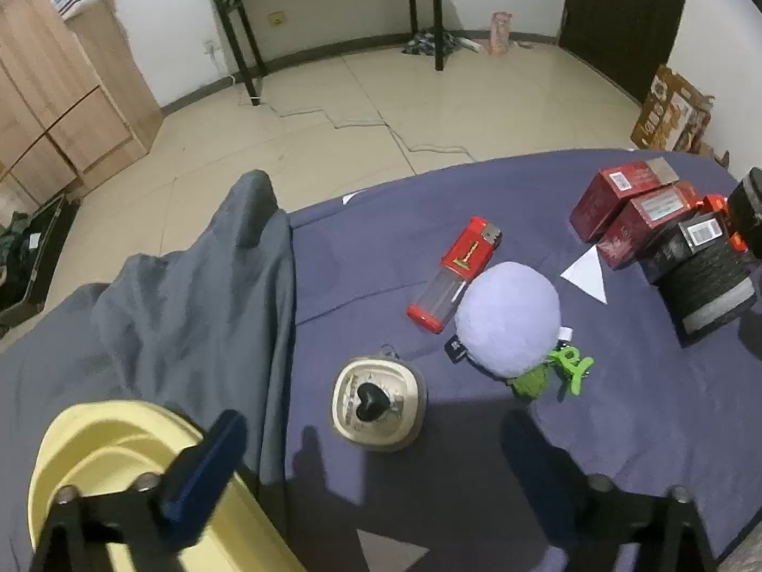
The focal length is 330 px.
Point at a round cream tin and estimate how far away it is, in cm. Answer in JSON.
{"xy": [379, 401], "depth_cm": 14.4}
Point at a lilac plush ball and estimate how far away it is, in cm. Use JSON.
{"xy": [508, 318], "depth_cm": 14.3}
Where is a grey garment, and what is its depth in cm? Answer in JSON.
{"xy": [199, 302], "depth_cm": 18.6}
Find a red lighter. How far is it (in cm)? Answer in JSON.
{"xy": [457, 275], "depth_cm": 18.3}
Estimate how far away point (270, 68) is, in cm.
128.6
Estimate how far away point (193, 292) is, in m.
0.189
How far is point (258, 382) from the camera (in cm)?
16.8
